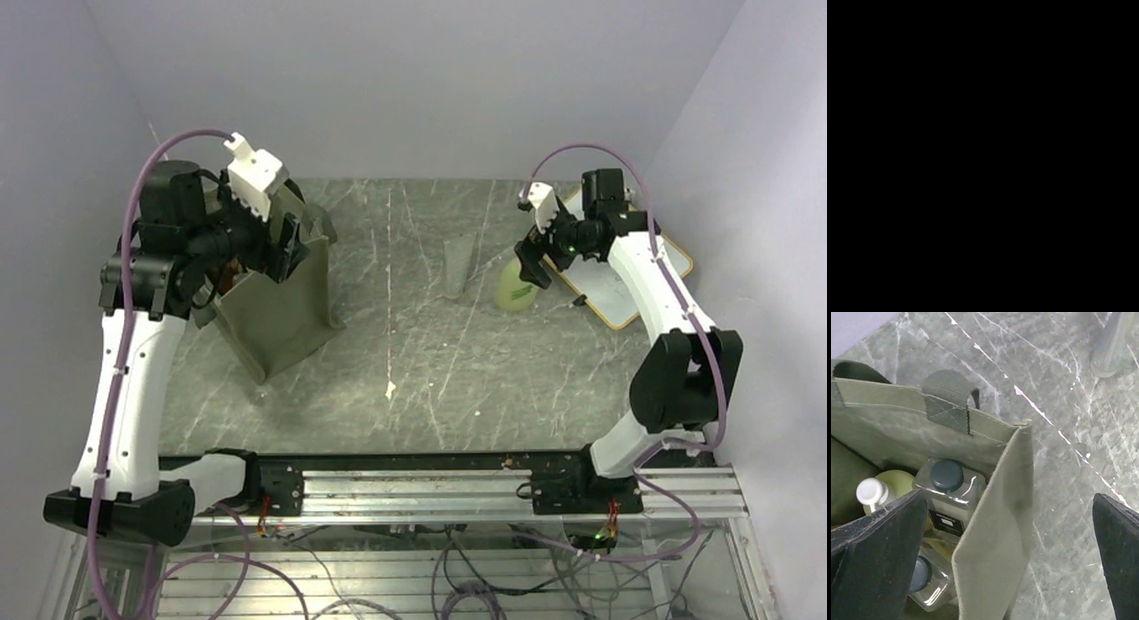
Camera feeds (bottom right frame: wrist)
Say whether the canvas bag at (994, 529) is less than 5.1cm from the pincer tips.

no

